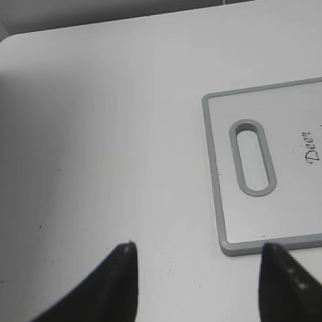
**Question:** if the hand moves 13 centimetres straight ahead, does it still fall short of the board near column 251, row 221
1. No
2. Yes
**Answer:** 2

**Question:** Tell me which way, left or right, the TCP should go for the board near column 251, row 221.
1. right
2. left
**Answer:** 1

